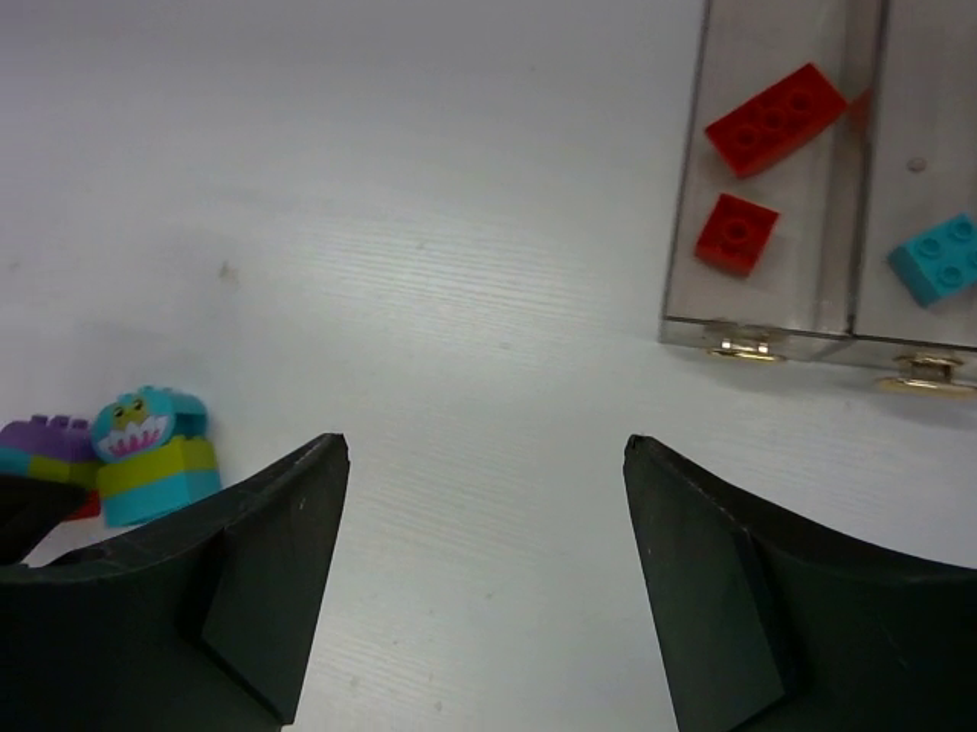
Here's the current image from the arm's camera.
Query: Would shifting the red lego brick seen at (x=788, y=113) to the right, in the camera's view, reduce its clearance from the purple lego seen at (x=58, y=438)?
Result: no
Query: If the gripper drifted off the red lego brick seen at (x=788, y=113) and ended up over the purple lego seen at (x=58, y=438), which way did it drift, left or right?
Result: left
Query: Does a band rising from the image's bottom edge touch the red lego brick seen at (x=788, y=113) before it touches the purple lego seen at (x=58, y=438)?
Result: no
